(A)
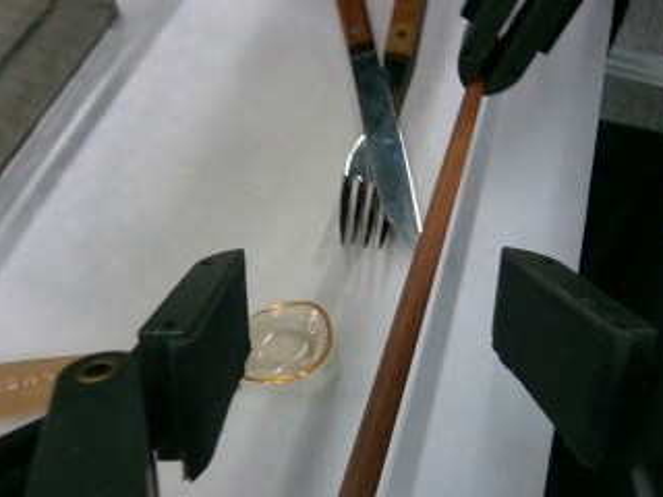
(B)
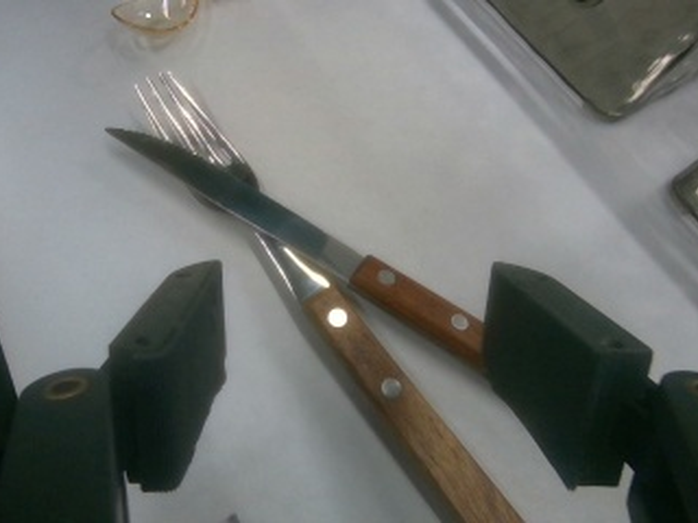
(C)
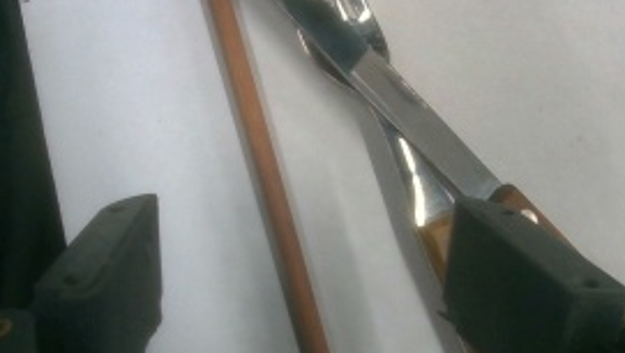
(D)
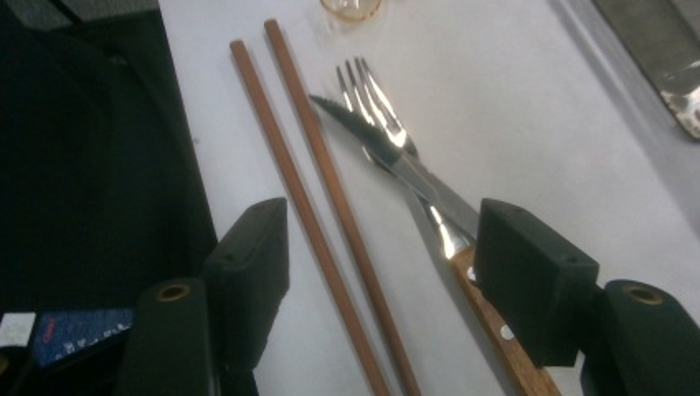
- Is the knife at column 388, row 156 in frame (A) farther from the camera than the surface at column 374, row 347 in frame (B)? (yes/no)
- yes
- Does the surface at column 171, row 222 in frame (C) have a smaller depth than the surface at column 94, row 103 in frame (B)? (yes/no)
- yes
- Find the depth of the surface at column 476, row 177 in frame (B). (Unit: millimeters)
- ~191 millimeters
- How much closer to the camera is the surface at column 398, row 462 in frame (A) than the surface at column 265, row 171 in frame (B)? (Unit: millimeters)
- 33 millimeters
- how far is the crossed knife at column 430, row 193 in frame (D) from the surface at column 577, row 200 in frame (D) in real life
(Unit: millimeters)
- ~77 millimeters
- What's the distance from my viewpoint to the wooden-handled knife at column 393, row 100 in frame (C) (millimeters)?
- ~144 millimeters
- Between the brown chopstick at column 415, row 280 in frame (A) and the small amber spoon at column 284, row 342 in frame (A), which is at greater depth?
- the small amber spoon
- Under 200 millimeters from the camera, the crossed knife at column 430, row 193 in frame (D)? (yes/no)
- yes
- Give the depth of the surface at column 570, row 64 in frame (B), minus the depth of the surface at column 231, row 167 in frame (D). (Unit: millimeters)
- 30 millimeters
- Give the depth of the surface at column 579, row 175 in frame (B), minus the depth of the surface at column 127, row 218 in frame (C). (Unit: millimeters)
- 111 millimeters
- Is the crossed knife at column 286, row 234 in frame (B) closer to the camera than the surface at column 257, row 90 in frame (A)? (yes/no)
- yes
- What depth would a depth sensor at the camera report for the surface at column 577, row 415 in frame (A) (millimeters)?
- ~73 millimeters
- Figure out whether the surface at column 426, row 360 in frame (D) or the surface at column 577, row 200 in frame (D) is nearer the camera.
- the surface at column 426, row 360 in frame (D)
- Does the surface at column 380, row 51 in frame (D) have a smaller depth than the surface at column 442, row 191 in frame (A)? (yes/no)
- no
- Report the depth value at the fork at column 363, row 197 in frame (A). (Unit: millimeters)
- ~188 millimeters
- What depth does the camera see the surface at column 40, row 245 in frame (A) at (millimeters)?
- ~180 millimeters
